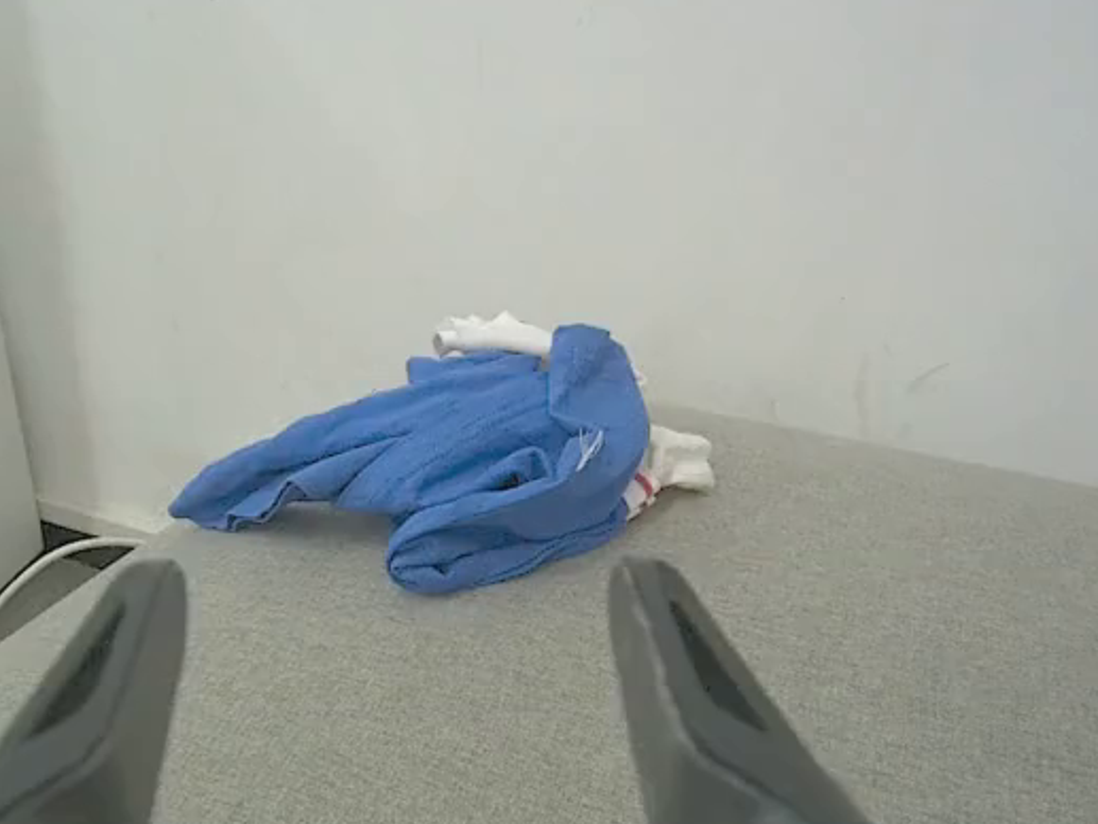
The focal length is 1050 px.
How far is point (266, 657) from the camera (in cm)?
39.0
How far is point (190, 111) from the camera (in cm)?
87.8
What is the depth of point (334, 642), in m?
0.396
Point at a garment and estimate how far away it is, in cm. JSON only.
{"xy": [491, 457], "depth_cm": 44.0}
